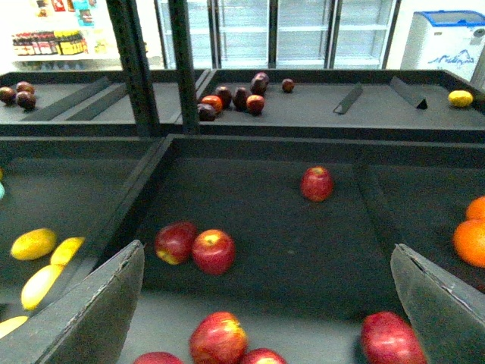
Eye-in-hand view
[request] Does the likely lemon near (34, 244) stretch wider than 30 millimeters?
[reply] Yes
